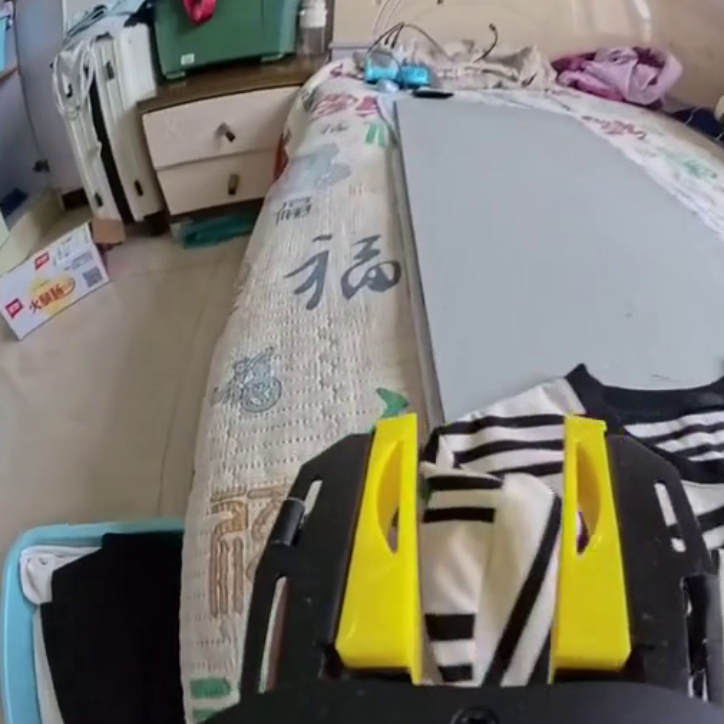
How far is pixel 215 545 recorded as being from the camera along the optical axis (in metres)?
0.294

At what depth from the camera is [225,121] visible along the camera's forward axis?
1.344m

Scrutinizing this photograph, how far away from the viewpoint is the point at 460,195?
1.910 feet

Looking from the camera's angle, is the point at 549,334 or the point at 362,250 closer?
the point at 549,334

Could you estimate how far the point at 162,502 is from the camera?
3.095 ft

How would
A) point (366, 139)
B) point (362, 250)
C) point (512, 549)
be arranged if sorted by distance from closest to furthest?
point (512, 549) < point (362, 250) < point (366, 139)

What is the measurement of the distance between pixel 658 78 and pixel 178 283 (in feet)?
7.536

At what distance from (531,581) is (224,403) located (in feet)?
1.043

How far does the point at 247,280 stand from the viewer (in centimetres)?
52.8

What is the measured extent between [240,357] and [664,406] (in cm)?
43.1

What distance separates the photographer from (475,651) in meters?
0.195

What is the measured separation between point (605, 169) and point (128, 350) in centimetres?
150.6

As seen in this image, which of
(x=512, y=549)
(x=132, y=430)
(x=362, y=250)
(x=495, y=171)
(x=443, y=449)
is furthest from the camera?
(x=132, y=430)

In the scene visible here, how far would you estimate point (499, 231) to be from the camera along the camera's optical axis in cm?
50.8

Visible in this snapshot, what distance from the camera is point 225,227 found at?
1.673 m

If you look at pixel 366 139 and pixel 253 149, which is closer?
pixel 366 139

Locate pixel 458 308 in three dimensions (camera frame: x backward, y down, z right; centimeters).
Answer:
(-40.0, -5.5, 9.5)

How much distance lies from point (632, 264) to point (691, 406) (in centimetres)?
25.0

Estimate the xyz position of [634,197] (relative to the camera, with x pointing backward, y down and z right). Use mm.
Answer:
(-622, -339, 495)

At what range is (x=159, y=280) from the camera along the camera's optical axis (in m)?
1.582

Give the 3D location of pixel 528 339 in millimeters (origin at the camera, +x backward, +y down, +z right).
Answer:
(-365, -24, 158)

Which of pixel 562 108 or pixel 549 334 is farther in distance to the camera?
pixel 562 108

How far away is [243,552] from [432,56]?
171.7 centimetres
